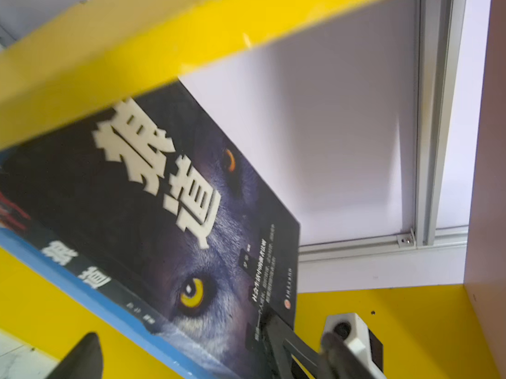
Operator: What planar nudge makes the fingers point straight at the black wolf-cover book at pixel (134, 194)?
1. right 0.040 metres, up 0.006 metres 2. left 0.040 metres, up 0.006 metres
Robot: 2
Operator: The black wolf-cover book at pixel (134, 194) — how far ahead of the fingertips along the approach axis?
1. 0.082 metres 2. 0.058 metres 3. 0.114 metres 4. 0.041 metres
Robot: 1
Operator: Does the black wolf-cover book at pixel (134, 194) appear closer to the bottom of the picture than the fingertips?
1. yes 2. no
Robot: 2
